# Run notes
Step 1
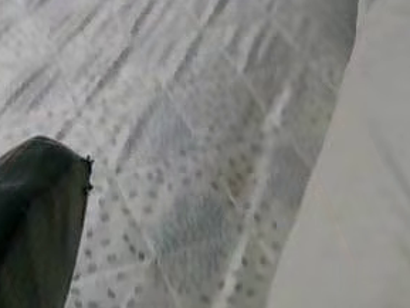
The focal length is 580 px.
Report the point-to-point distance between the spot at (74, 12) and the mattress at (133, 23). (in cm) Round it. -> 8
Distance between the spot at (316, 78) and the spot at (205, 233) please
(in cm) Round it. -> 27
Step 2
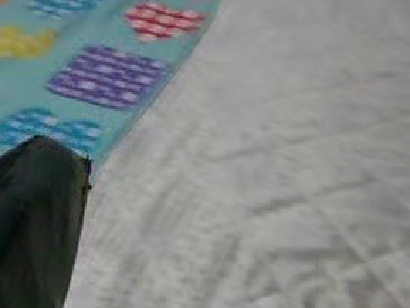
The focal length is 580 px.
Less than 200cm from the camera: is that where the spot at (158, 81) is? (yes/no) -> Yes.
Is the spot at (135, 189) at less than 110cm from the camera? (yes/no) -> Yes.
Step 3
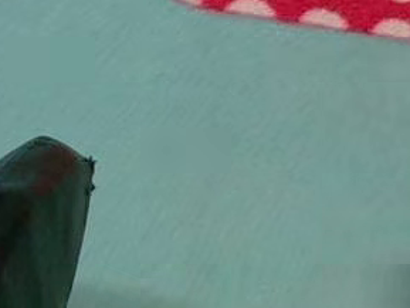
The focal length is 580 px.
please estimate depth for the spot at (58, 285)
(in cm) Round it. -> 9
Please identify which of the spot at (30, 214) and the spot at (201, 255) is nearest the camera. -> spot at (30, 214)
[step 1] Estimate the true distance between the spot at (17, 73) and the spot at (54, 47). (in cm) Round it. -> 6
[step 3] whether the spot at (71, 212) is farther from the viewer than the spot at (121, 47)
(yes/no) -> No.
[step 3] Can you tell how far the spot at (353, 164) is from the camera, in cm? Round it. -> 18
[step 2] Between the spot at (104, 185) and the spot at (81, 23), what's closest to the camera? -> spot at (104, 185)
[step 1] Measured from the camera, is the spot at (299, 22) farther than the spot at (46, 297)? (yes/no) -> Yes.
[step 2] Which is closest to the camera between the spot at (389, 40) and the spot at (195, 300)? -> spot at (195, 300)
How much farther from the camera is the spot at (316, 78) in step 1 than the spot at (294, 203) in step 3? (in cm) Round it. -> 52
